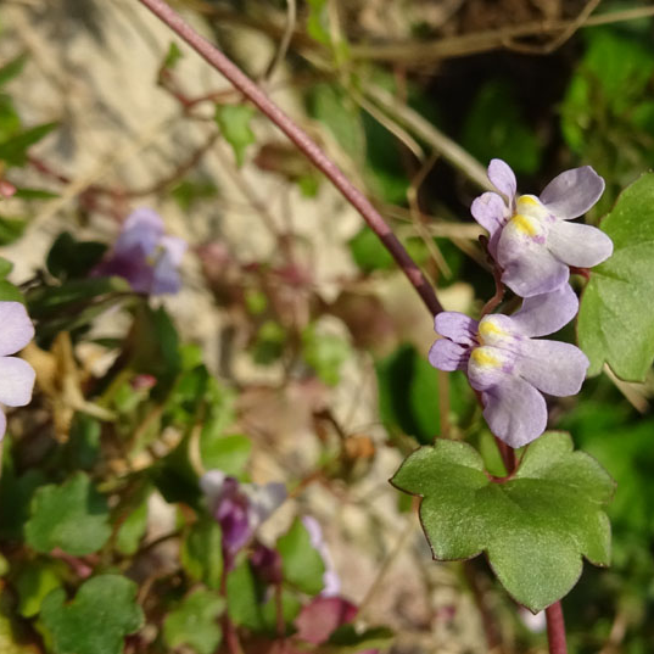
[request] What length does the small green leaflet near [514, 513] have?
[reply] approx. 1.6 centimeters
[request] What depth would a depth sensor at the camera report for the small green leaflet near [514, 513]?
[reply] approx. 9.5 centimeters
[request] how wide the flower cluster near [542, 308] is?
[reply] approx. 1.0 centimeters
